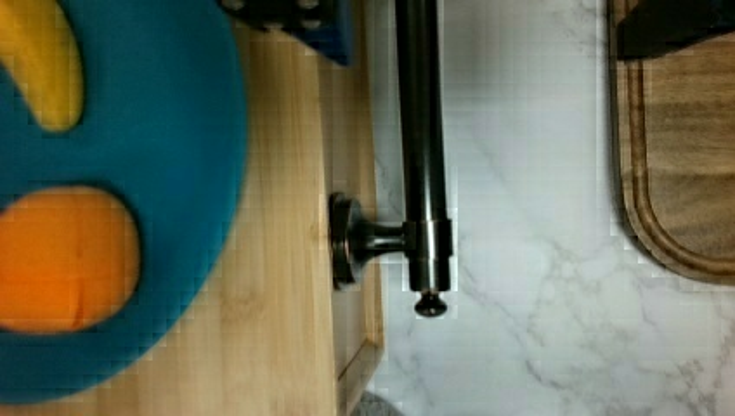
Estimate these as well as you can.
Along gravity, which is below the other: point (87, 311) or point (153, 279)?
It's point (153, 279).

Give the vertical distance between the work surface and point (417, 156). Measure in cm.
It's 8.9 centimetres up.

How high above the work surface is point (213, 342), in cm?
Its height is 13.2 centimetres.

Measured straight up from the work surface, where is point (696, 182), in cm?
It's 1.5 centimetres up.

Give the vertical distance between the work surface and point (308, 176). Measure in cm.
Its height is 13.1 centimetres.

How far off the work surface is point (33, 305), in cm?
Its height is 18.8 centimetres.

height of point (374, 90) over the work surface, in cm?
It's 0.0 centimetres up.

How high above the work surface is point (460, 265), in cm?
Its height is 0.0 centimetres.

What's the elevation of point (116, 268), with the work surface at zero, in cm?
It's 16.5 centimetres up.

